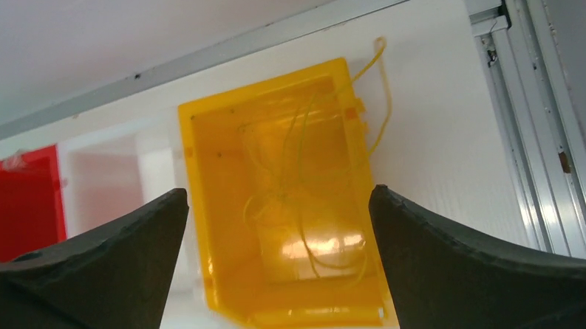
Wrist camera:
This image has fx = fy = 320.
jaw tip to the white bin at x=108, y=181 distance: 0.21 meters
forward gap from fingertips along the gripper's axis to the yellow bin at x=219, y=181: 0.05 meters
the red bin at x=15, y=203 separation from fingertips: 0.32 meters
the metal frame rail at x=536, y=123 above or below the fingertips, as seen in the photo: above
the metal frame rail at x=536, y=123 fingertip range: 0.23 meters
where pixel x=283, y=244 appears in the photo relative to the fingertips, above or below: below
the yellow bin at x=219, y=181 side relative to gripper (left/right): left
